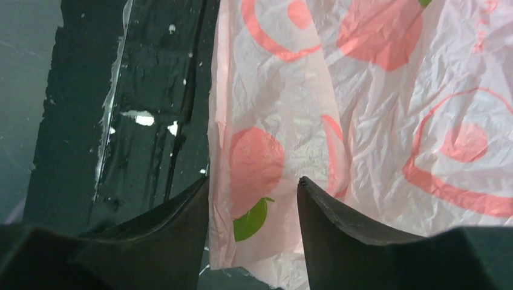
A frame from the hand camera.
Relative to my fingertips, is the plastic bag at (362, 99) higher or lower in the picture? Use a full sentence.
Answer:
In the picture, the plastic bag at (362, 99) appears higher than the fingertips.
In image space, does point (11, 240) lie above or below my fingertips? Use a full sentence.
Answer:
Point (11, 240) appears below the fingertips in the picture.
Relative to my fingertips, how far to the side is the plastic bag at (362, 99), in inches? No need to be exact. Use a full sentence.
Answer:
The left/right displacement of the plastic bag at (362, 99) relative to the tool tip is 3 in to the right.
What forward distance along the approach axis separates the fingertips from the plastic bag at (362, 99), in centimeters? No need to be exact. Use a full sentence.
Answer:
The axial distance from the jaws to the plastic bag at (362, 99) is 6 cm.
